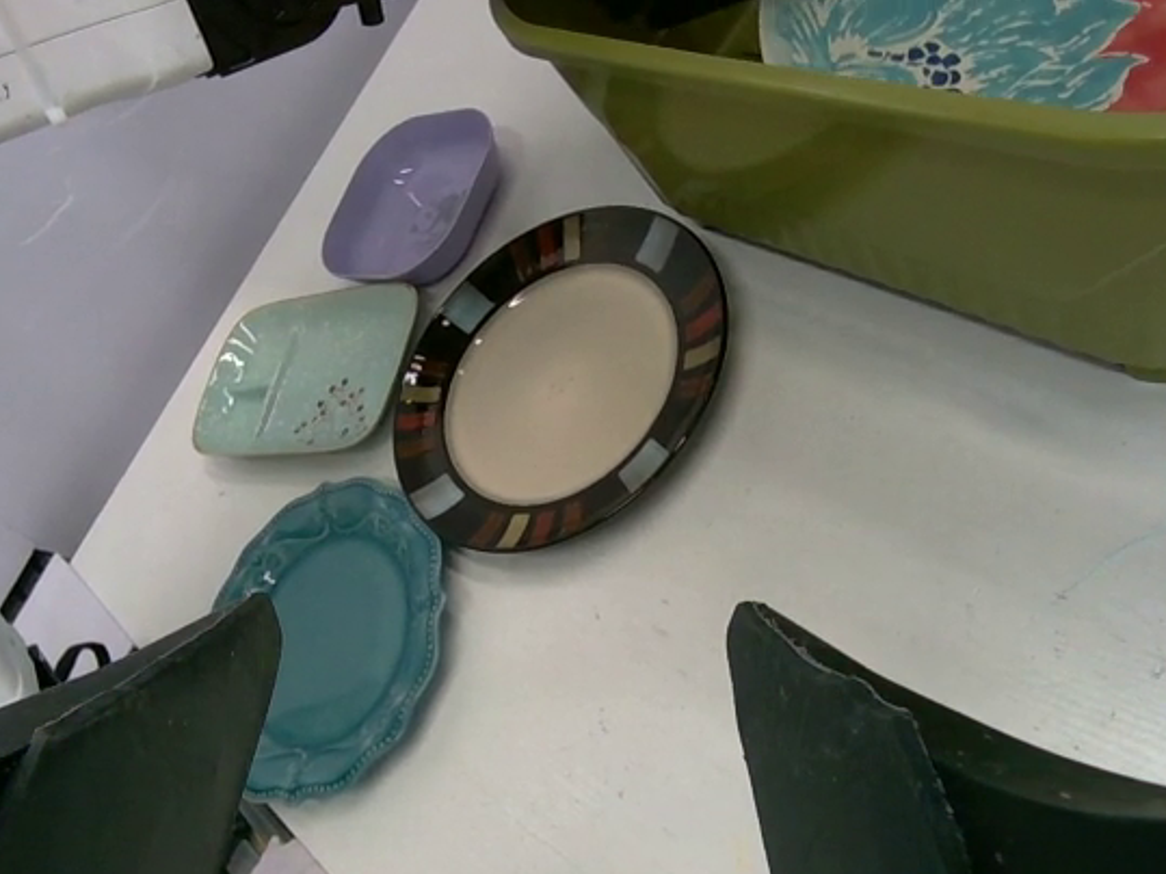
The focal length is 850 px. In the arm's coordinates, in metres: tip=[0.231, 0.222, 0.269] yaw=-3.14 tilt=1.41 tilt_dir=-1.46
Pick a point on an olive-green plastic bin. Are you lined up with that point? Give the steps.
Olive-green plastic bin: pixel (1067, 226)
Where the gripper would land if lowered vertically: (860, 819)
Gap right in the picture ≈ 0.118 m
Gap up in the picture ≈ 0.152 m
Picture right, in the arm's axes = (cos(yaw), sin(yaw)) = (cos(-3.14), sin(-3.14)) = (-1.000, -0.002)
Picture up, in the arm's axes = (-sin(yaw), cos(yaw)) = (0.002, -1.000)
Move = gap right × picture right + gap up × picture up = 0.118 × (-1.000, -0.002) + 0.152 × (0.002, -1.000) = (-0.118, -0.152) m
New position = tip + move = (0.231, 0.222) + (-0.118, -0.152) = (0.113, 0.070) m
Distance to move = √((-0.118)² + (-0.152)²) = 0.192 m
Lined up (within 0.02 m)? 0.192 ≥ 0.02, so no
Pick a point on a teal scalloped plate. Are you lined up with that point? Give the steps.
Teal scalloped plate: pixel (347, 561)
Where the gripper would land if lowered vertically: (860, 819)
Gap right in the picture ≈ -0.290 m
Gap up in the picture ≈ 0.179 m
Picture right, in the arm's axes = (cos(yaw), sin(yaw)) = (cos(-3.14), sin(-3.14)) = (-1.000, -0.002)
Picture up, in the arm's axes = (-sin(yaw), cos(yaw)) = (0.002, -1.000)
Move = gap right × picture right + gap up × picture up = -0.290 × (-1.000, -0.002) + 0.179 × (0.002, -1.000) = (0.290, -0.178) m
New position = tip + move = (0.231, 0.222) + (0.290, -0.178) = (0.521, 0.044) m
Distance to move = √(0.290² + (-0.178)²) = 0.340 m
Lined up (within 0.02 m)? 0.340 ≥ 0.02, so no
